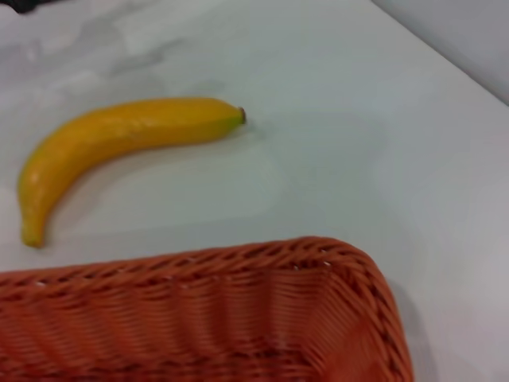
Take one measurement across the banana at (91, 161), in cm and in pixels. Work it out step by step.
True size ≈ 15.3 cm
Endpoints: (20, 204), (200, 97)
Apparent size = √((200 - 20)² + (204 - 97)²) = 209 px
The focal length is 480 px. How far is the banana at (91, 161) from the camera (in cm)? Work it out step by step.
Distance = focal length · true size / apparent size = 480 · 15.3 / 209 = 35.1 cm
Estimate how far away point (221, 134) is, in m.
0.382
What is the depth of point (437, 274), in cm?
32.9
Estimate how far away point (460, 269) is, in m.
0.330
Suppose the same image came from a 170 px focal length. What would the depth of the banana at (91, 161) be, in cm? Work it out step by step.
Distance = focal length · true size / apparent size = 170 · 15.3 / 209 = 12.4 cm
